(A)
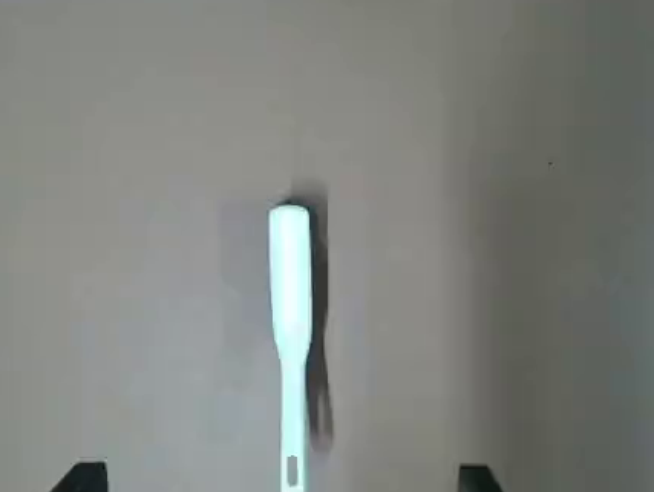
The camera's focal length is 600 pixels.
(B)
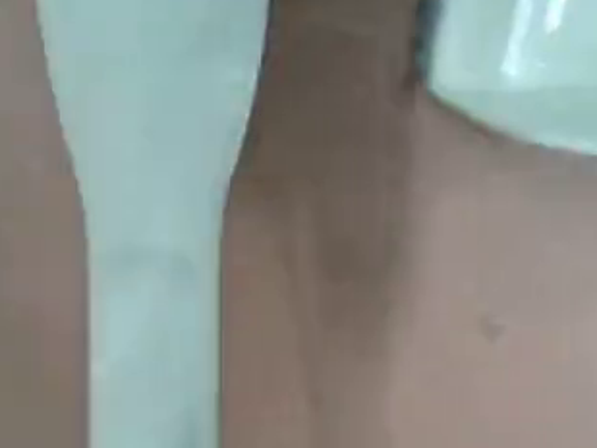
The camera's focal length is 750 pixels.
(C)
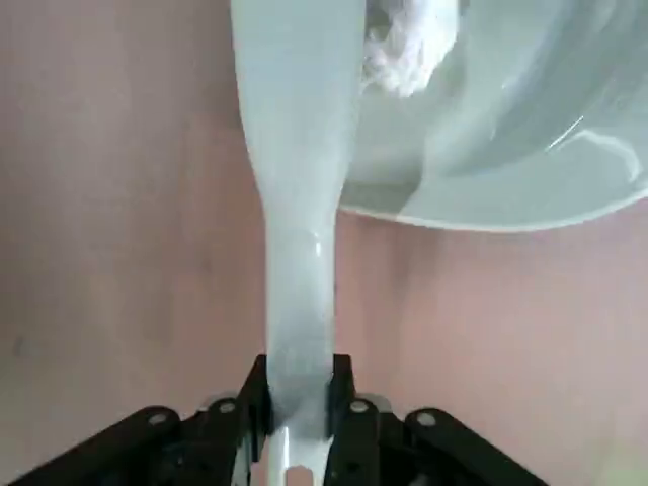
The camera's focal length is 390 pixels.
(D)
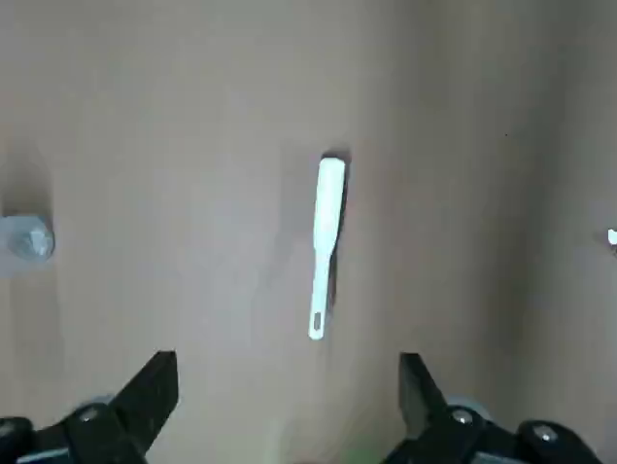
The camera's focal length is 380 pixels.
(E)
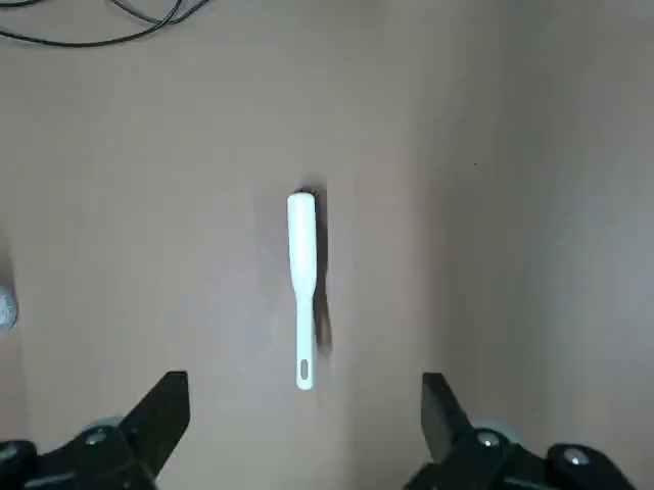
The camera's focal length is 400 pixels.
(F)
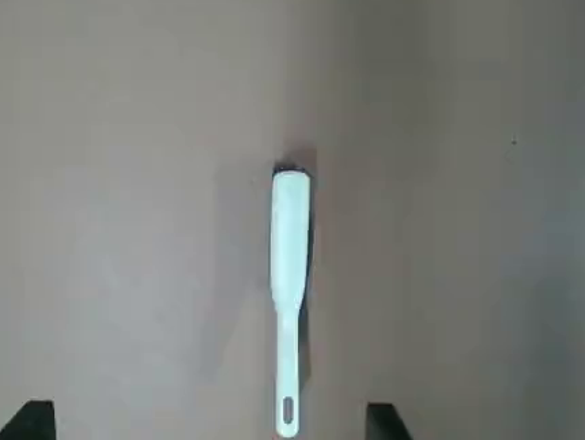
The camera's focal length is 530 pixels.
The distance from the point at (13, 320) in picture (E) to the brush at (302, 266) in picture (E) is 0.509 metres.
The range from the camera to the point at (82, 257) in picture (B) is 0.210 metres.
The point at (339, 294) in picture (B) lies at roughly 0.219 metres from the camera.
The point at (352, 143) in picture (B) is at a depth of 0.201 metres.
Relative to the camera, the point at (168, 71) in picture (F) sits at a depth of 0.579 metres.
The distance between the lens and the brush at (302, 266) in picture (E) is 0.563 metres.
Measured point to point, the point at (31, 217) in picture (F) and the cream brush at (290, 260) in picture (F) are 0.300 metres apart.
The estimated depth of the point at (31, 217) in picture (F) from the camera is 0.578 metres.
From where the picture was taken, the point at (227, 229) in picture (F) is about 0.601 metres away.
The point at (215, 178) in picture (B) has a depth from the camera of 0.126 metres.
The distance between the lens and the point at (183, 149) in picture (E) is 0.616 metres.
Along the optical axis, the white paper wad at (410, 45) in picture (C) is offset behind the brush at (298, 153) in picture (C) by 0.050 metres.
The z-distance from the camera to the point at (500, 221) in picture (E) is 0.594 metres.
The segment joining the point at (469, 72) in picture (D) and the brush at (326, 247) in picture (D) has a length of 0.354 metres.
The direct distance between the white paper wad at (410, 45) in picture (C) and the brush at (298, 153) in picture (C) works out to 0.090 metres.
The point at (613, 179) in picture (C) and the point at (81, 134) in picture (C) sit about 0.262 metres from each other.
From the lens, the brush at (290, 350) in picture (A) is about 0.560 metres away.
